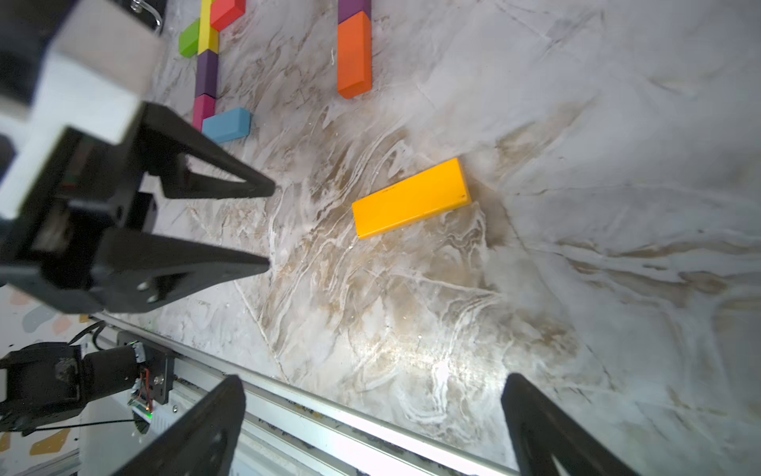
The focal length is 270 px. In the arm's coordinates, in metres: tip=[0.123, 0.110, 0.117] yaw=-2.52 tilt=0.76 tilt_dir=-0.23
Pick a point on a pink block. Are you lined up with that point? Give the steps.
Pink block: pixel (202, 111)
Spot straight below the gripper: (457, 326)
Offset right in the image: about -0.334 m
Offset up in the image: about 0.228 m
Image right, in the arm's axes = (cos(yaw), sin(yaw)) = (cos(-2.52), sin(-2.52)) = (-0.813, -0.582)
Image up, in the arm's axes = (-sin(yaw), cos(yaw)) = (0.582, -0.813)
Move = offset right * image right + offset up * image up = -0.334 * (-0.813, -0.582) + 0.228 * (0.582, -0.813) = (0.404, 0.009) m
Target = tip + move = (0.123, 0.110) + (0.404, 0.009) = (0.527, 0.119) m
Length of the move = sqrt(0.404^2 + 0.009^2) = 0.404 m
Lined up (within 0.02 m)? 0.404 >= 0.02, so no
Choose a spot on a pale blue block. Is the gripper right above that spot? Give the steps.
Pale blue block: pixel (226, 124)
Spot straight below the gripper: (457, 326)
Offset right in the image: about -0.276 m
Offset up in the image: about 0.197 m
Image right, in the arm's axes = (cos(yaw), sin(yaw)) = (cos(-2.52), sin(-2.52)) = (-0.813, -0.582)
Image up, in the arm's axes = (-sin(yaw), cos(yaw)) = (0.582, -0.813)
Move = offset right * image right + offset up * image up = -0.276 * (-0.813, -0.582) + 0.197 * (0.582, -0.813) = (0.339, 0.000) m
Target = tip + move = (0.123, 0.110) + (0.339, 0.000) = (0.462, 0.110) m
Length of the move = sqrt(0.339^2 + 0.000^2) = 0.339 m
Lined up (within 0.02 m)? 0.339 >= 0.02, so no
